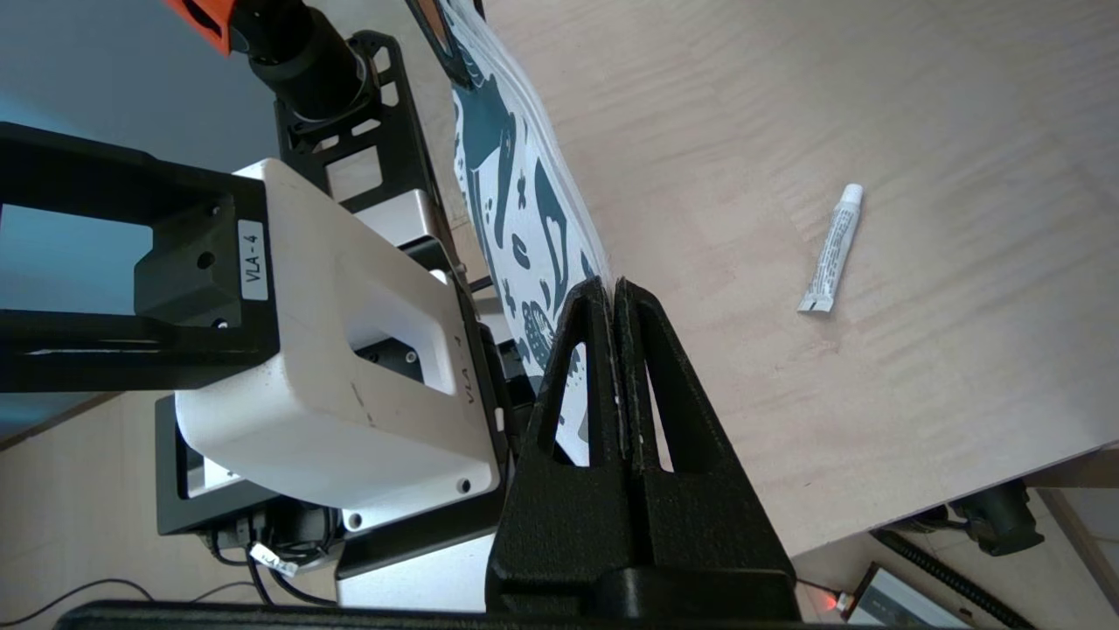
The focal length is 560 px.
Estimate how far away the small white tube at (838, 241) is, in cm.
30.9
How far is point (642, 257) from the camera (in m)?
0.326
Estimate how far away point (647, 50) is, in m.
0.377
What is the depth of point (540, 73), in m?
0.399
